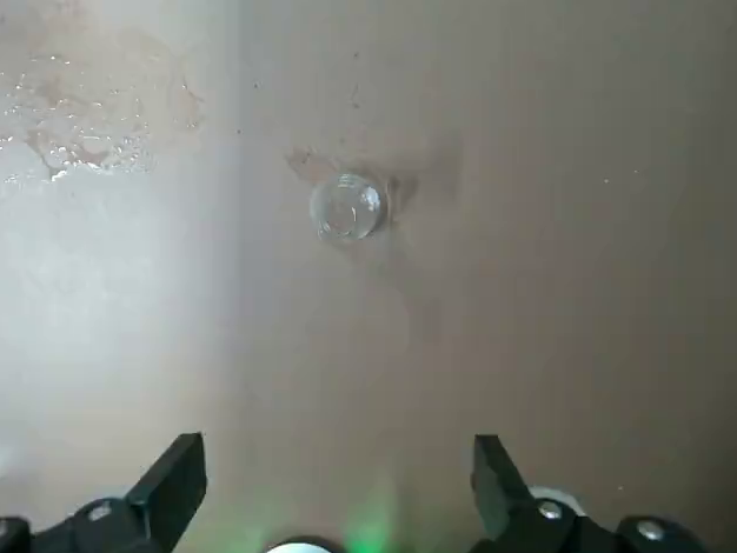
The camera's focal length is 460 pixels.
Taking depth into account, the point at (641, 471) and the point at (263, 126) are 71.0 centimeters apart.
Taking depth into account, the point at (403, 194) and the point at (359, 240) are 7.9 centimeters apart.
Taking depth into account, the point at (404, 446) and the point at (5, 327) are 56.8 centimeters apart.
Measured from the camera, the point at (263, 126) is 54.9 centimeters away.
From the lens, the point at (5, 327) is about 60.6 centimeters away.
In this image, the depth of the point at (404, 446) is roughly 64.9 centimeters.
